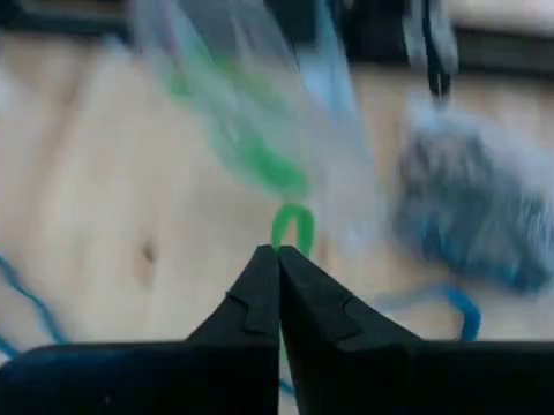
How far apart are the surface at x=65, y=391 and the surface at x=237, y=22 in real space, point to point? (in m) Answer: 0.380 metres
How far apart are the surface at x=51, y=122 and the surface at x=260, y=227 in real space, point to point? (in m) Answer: 0.198 metres
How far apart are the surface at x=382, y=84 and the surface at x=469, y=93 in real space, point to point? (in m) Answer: 0.088 metres
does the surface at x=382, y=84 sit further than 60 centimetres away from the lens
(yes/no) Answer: No
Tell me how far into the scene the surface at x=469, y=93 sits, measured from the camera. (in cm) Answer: 38.4 centimetres
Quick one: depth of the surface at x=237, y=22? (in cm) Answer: 35.9 centimetres
